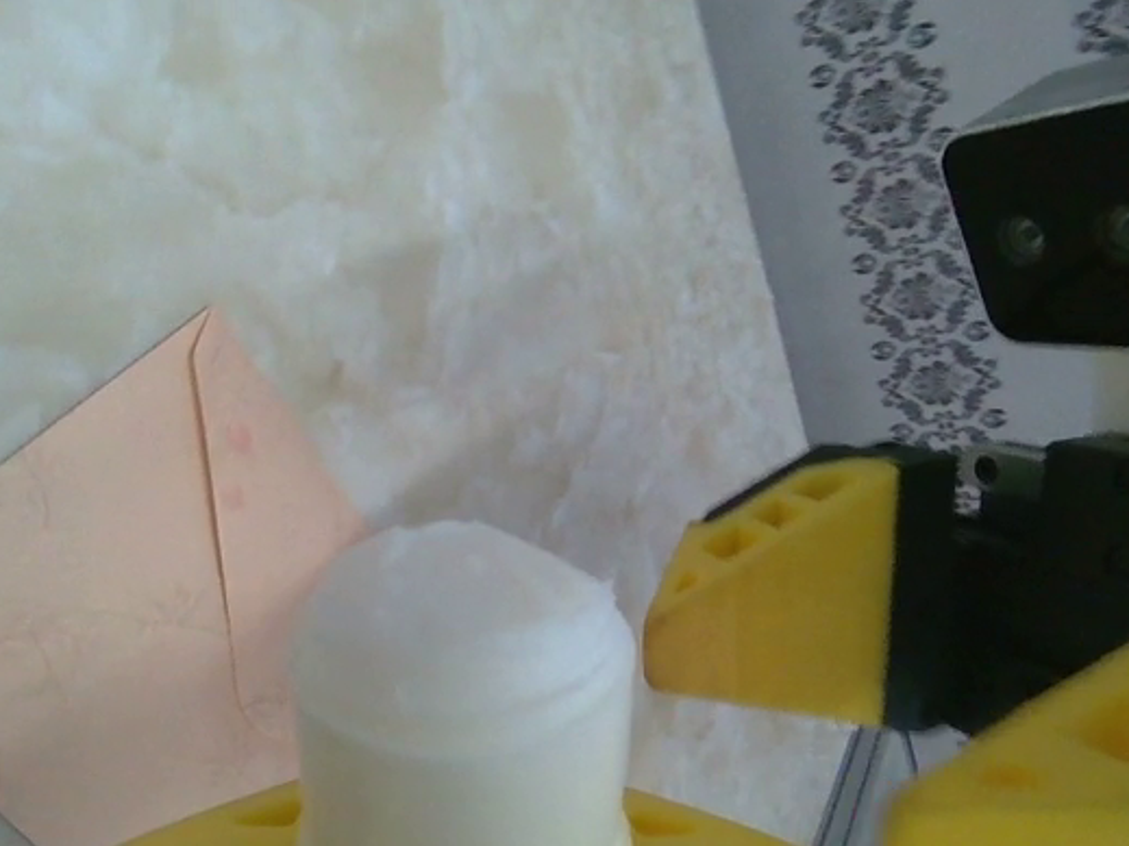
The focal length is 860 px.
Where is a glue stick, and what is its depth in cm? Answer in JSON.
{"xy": [462, 664], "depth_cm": 4.9}
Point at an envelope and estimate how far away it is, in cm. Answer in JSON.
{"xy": [70, 631], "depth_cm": 17.6}
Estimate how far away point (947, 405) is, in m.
0.566
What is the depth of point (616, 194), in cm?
38.7
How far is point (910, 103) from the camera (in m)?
0.508
